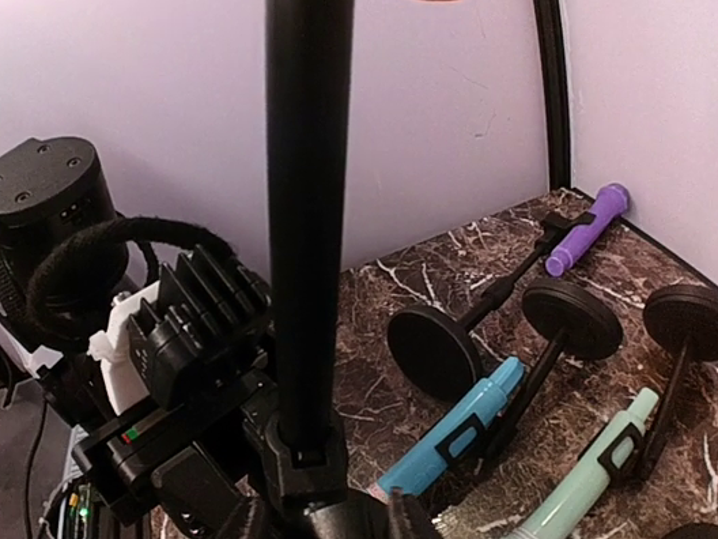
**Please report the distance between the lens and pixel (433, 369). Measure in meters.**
0.440 meters.

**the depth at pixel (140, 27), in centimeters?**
46.7 centimeters.

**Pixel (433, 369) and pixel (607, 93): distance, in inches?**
18.8 inches.

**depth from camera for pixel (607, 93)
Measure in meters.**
0.582 meters.

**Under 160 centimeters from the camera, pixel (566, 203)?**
Yes.

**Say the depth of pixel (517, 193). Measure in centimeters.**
77.5 centimeters.

